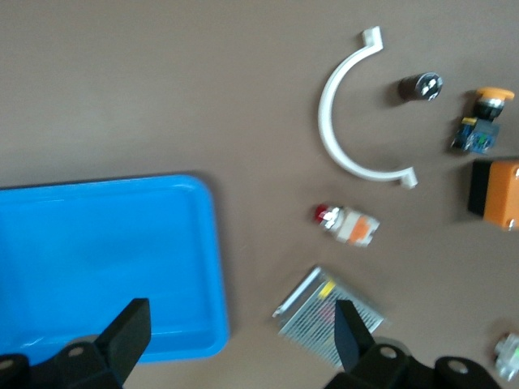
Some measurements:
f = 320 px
Moving straight along its axis, the tool tip reaches the level of the blue tray at (x=87, y=247) after 26 cm.
The left/right displacement of the blue tray at (x=87, y=247) relative to the tool tip is 23 cm left.
